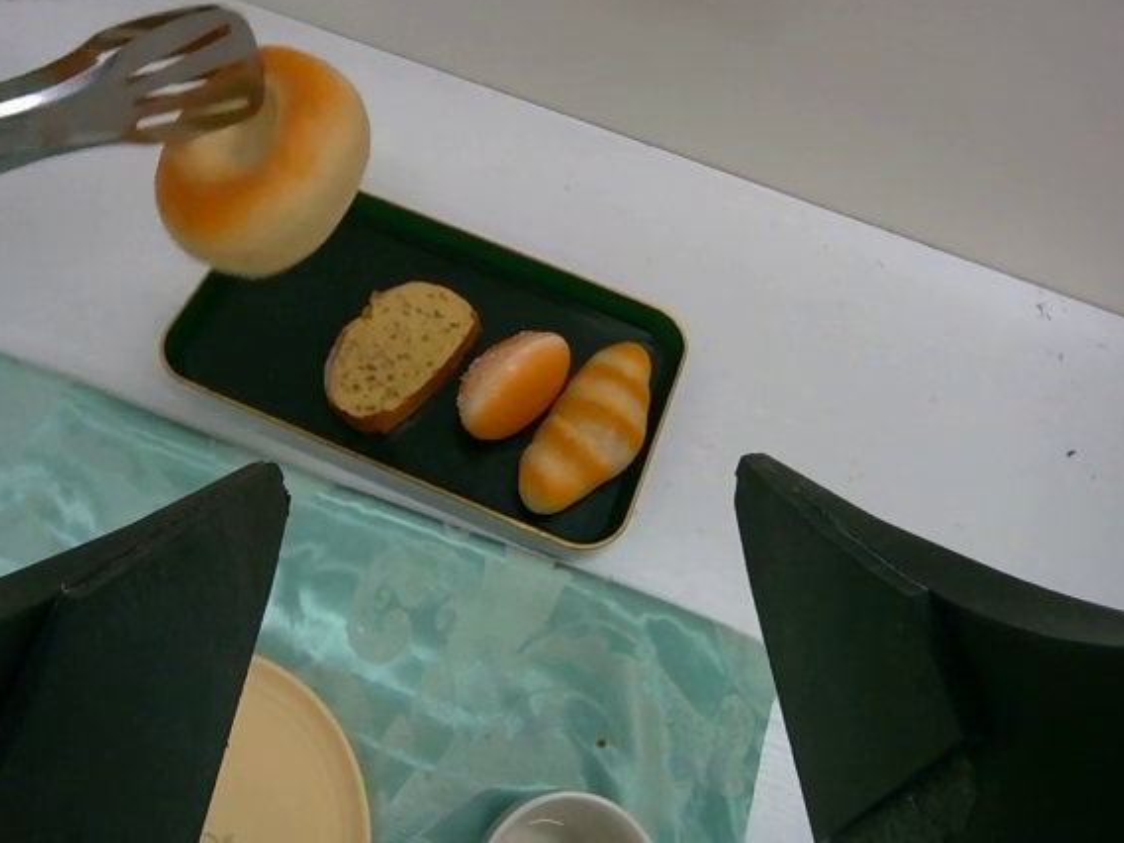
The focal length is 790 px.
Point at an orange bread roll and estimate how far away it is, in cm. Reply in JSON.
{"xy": [252, 194], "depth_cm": 28.8}
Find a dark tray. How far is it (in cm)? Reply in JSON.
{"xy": [248, 343], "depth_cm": 51.3}
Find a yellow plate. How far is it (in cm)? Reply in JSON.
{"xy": [287, 784], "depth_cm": 39.5}
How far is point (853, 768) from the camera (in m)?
0.094
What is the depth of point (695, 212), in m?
0.608
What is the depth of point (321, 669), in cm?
42.8
